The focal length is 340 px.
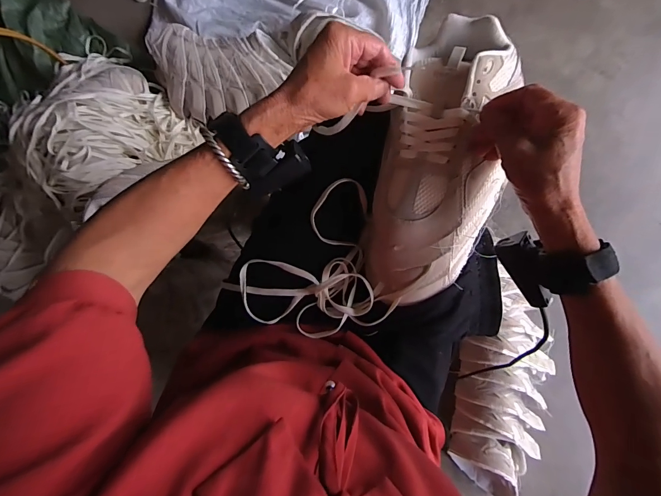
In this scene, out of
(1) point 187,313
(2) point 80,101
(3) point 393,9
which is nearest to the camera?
(1) point 187,313

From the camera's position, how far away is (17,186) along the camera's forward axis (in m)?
1.047

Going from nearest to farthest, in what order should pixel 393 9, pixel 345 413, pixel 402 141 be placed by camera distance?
1. pixel 345 413
2. pixel 402 141
3. pixel 393 9

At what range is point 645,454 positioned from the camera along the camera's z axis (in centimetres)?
24.5

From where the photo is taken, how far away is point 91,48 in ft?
4.281

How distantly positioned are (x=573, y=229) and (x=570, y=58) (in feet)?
3.347

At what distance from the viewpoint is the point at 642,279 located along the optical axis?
992mm

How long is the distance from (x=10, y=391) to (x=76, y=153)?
0.793m

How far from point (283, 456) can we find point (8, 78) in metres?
2.280

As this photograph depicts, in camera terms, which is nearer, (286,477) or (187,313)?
(286,477)

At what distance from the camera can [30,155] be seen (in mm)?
871

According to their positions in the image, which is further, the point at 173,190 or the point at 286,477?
the point at 173,190

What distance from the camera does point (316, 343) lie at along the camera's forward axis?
41.6 cm

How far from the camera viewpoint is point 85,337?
0.685 feet

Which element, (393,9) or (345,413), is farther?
(393,9)

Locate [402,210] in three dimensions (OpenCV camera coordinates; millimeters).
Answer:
(74, -39, 347)

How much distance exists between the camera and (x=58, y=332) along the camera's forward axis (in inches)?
7.97

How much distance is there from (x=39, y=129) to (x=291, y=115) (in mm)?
900

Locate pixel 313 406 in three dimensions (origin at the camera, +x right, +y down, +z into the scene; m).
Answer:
(-0.015, 0.138, 0.293)

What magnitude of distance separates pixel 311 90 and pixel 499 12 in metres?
1.015

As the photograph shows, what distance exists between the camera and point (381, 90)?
1.059ft

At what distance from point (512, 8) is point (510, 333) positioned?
90.8 cm

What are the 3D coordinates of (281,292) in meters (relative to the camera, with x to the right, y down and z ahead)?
(-0.064, 0.058, 0.439)
